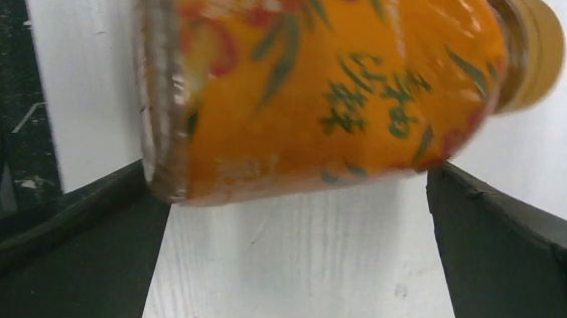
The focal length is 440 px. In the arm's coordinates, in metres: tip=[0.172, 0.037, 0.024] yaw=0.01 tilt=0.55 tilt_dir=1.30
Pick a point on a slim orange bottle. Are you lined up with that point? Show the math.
Slim orange bottle: pixel (332, 56)
Spot straight below the gripper: (289, 139)
Offset right in the image ~ 0.002 m
Offset up in the image ~ 0.047 m
Image right, in the arm's axes = (cos(yaw), sin(yaw)) = (cos(0.01), sin(0.01)) = (1.000, 0.010)
Image up, in the arm's axes = (-sin(yaw), cos(yaw)) = (-0.010, 1.000)
Move = offset right * image right + offset up * image up = 0.002 * (1.000, 0.010) + 0.047 * (-0.010, 1.000) = (0.002, 0.047) m
Goal = tip + move = (0.172, 0.037) + (0.002, 0.047) = (0.174, 0.084) m
Distance to move = sqrt(0.002**2 + 0.047**2) = 0.047 m
Lined up (within 0.02 m)? 0.047 >= 0.02, so no
